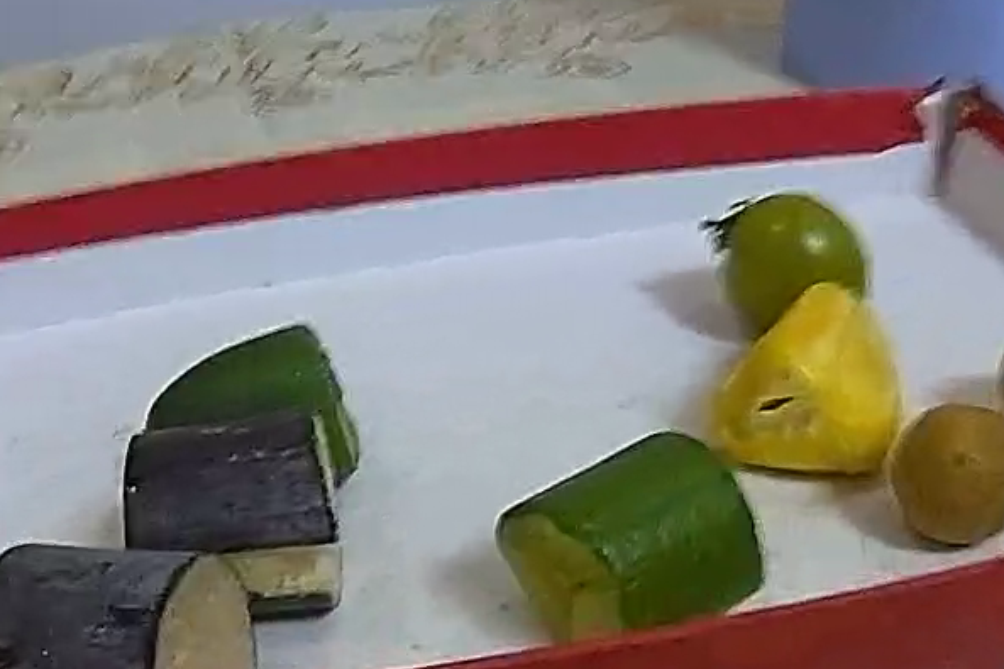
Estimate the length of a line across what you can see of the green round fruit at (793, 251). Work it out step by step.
Real size ≈ 3.4 cm
Edge pixels: (721, 280), (855, 227)
Size in pixels = √((855 − 721)² + (280 − 227)²) = 144 px
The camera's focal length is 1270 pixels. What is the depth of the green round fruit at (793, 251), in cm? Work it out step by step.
Distance from the camera = focal length × real size ÷ size in pixels = 1270 × 3.4 ÷ 144 = 30.0 cm
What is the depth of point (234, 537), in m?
0.205
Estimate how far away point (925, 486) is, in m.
0.229
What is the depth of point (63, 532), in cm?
25.2
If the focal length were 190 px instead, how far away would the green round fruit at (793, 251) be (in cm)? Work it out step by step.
Distance from the camera = focal length × real size ÷ size in pixels = 190 × 3.4 ÷ 144 = 4.5 cm
